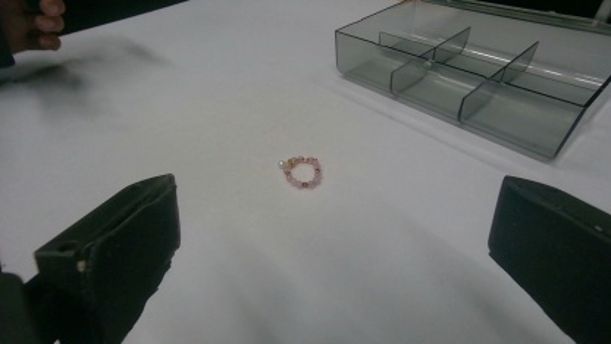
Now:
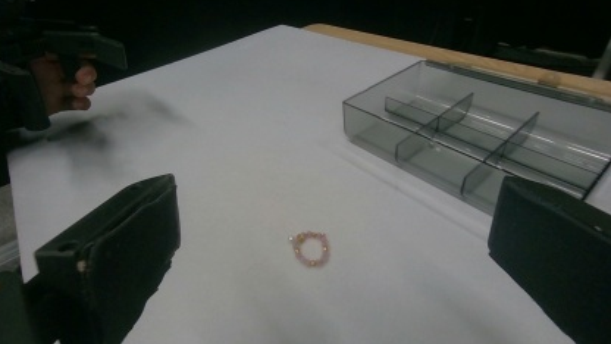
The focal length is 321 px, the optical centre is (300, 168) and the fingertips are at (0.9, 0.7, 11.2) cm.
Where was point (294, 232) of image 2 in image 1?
[285, 158]
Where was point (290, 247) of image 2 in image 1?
[280, 171]
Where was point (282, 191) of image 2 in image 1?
[272, 122]
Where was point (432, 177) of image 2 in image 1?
[428, 105]
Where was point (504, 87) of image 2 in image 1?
[503, 18]
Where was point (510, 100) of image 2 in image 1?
[509, 31]
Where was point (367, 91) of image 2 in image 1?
[363, 21]
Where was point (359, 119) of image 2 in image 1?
[352, 53]
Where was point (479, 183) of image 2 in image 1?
[477, 108]
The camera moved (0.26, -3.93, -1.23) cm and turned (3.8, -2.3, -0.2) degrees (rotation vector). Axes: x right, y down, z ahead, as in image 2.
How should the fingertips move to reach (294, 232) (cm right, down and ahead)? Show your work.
Same point in image 1: (285, 158)
Lens distortion: small
With the camera's turn undone = (285, 158) rotated by (-3.8, 2.3, 0.2) degrees = (298, 179)
Parallax in y = 179 - 232 = -53 px
Pixels from centre = 179 - 168 = 11 px
Depth = (focal length * move down - pixels from centre * move ahead) / parallax = (321 * (-3.93) - 11 * (-1.23)) / (-53) = (-1261.53 - (-13.53)) / (-53) = -1248 / (-53) = 23.5 cm
Right of the camera = (x - centre x) * depth / focal length = (294 - 300) * 23.5 / 321 = -0.4 cm
Down from the camera = (y - centre y) * depth / focal length = (232 - 168) * 23.5 / 321 = 4.7 cm
Offset = (right, down, depth) - fingertips = (-0.4, 4.7, 23.5) - (0.9, 0.7, 11.2) = (-1.3, 4.0, 12.3) cm
Between the fingers? no
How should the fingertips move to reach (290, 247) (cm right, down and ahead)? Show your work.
Same point in image 1: (280, 171)
Lens distortion: small
With the camera's turn undone = (280, 171) rotated by (-3.8, 2.3, 0.2) degrees = (293, 192)
Parallax in y = 192 - 247 = -55 px
Pixels from centre = 192 - 168 = 24 px
Depth = (focal length * move down - pixels from centre * move ahead) / parallax = (321 * (-3.93) - 24 * (-1.23)) / (-55) = (-1261.53 - (-29.52)) / (-55) = -1232.01 / (-55) = 22.4 cm
Right of the camera = (x - centre x) * depth / focal length = (290 - 300) * 22.4 / 321 = -0.7 cm
Down from the camera = (y - centre y) * depth / focal length = (247 - 168) * 22.4 / 321 = 5.5 cm
Offset = (right, down, depth) - fingertips = (-0.7, 5.5, 22.4) - (0.9, 0.7, 11.2) = (-1.6, 4.8, 11.2) cm
Between the fingers? no
